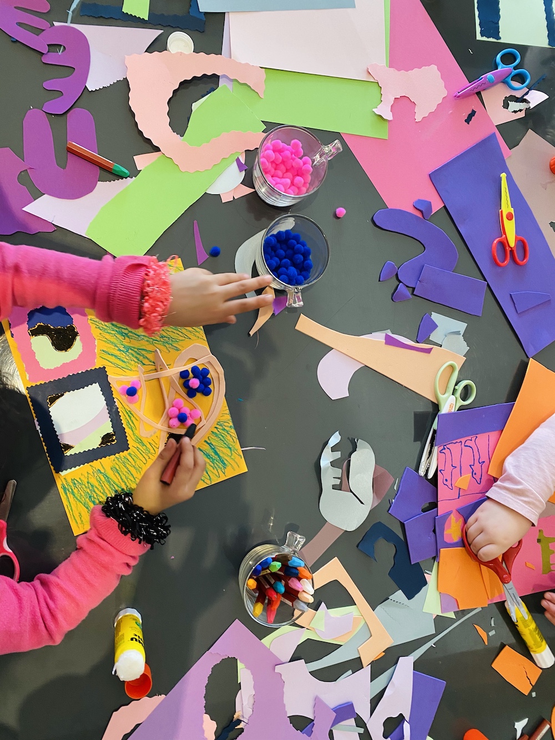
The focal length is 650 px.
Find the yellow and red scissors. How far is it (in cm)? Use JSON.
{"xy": [508, 231], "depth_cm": 93.3}
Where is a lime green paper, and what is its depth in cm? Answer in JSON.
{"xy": [170, 181], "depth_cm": 84.5}
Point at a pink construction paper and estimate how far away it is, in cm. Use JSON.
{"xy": [162, 86], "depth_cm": 84.3}
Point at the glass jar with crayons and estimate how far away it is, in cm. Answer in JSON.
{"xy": [276, 582], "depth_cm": 80.3}
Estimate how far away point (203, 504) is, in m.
0.84
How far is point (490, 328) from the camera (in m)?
0.94
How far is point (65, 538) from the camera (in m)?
0.81
